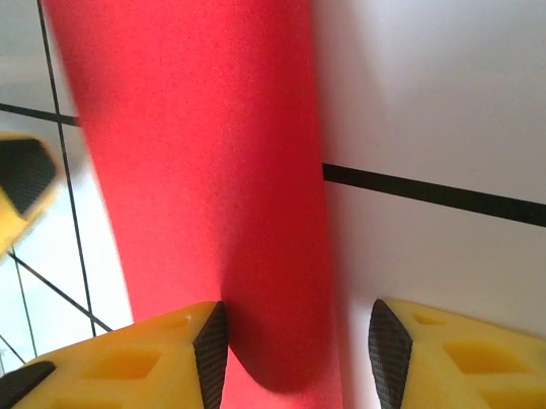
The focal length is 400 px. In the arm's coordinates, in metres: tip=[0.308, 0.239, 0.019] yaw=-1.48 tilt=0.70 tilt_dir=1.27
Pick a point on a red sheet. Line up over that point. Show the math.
Red sheet: pixel (179, 21)
Where the gripper would land: (307, 316)
Error right in the image ≈ -0.032 m
Error up in the image ≈ 0.069 m
Image right, in the arm's axes = (cos(yaw), sin(yaw)) = (cos(-1.48), sin(-1.48)) = (0.091, -0.996)
Image up, in the arm's axes = (-sin(yaw), cos(yaw)) = (0.996, 0.091)
Move = error right × image right + error up × image up = -0.032 × (0.091, -0.996) + 0.069 × (0.996, 0.091) = (0.066, 0.038) m
Target = tip + move = (0.308, 0.239) + (0.066, 0.038) = (0.374, 0.277) m
Length of the move = √(0.066² + 0.038²) = 0.076 m
Lined up before moving (within 0.02 m)? 0.076 ≥ 0.02, so no
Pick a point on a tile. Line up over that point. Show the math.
Tile: pixel (0, 279)
Where the gripper would land: (307, 316)
Error right in the image ≈ -0.291 m
Error up in the image ≈ -0.083 m (measured in the arm's xy plane; from this camera angle, the point appears above the landing spot)
Image right, in the arm's axes = (cos(yaw), sin(yaw)) = (cos(-1.48), sin(-1.48)) = (0.091, -0.996)
Image up, in the arm's axes = (-sin(yaw), cos(yaw)) = (0.996, 0.091)
Move = error right × image right + error up × image up = -0.291 × (0.091, -0.996) + (-0.083) × (0.996, 0.091) = (-0.109, 0.282) m
Target = tip + move = (0.308, 0.239) + (-0.109, 0.282) = (0.199, 0.521) m
Length of the move = √((-0.109)² + 0.282²) = 0.302 m
Lined up before moving (within 0.02 m)? 0.302 ≥ 0.02, so no
